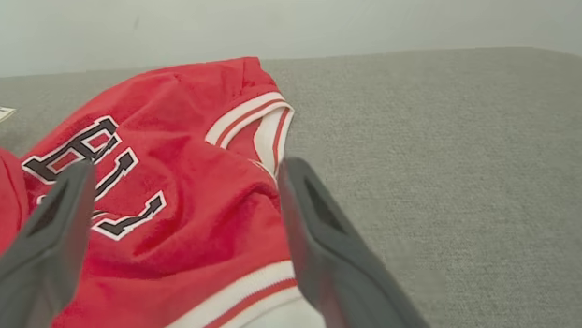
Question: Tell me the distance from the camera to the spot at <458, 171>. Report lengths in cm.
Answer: Roughly 30.3 cm.

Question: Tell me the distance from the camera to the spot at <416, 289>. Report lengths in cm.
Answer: Roughly 23.0 cm.

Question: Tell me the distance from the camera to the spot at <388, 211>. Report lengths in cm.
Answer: Roughly 27.0 cm.

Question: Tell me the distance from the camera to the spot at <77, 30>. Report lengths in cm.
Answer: Roughly 57.1 cm.

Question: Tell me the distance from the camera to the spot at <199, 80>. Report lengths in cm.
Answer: Roughly 32.8 cm.

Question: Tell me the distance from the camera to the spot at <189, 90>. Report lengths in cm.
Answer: Roughly 32.0 cm.

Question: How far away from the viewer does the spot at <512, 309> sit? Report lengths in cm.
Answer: The spot at <512, 309> sits about 22.4 cm away.

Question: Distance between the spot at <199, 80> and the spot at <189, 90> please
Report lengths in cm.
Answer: roughly 1.3 cm

